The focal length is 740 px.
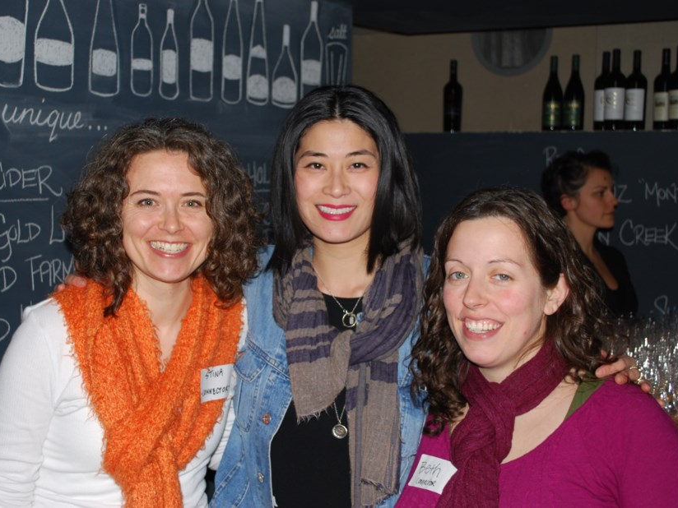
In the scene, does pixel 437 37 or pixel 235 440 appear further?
pixel 437 37

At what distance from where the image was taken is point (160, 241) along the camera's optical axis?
5.92ft

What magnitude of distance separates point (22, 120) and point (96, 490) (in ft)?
5.31

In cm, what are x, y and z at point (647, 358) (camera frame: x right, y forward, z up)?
(100, 243, -34)

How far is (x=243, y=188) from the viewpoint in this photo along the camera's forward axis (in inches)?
78.5

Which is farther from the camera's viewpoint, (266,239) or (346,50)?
(346,50)

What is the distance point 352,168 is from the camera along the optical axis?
1.96 meters

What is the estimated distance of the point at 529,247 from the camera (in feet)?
5.20

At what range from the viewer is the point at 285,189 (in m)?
2.09

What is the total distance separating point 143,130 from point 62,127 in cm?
128

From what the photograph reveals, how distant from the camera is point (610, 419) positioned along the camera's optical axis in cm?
145

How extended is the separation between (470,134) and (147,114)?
2.63m

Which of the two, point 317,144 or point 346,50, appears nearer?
point 317,144

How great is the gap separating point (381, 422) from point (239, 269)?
21.7 inches

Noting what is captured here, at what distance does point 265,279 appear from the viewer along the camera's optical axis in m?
2.14

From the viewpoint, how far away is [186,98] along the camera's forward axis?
11.9ft

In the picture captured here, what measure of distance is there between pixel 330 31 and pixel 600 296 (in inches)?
128

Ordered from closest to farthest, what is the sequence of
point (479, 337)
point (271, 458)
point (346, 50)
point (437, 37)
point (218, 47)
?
point (479, 337) → point (271, 458) → point (218, 47) → point (346, 50) → point (437, 37)

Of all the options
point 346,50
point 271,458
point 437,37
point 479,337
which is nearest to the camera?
point 479,337

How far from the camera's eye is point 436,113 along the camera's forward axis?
6.31m

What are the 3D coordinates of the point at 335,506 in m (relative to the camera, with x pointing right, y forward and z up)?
(-0.01, 1.83, -0.62)

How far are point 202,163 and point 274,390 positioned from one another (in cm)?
62

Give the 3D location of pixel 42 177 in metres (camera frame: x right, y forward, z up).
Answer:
(-1.16, 2.89, 0.30)
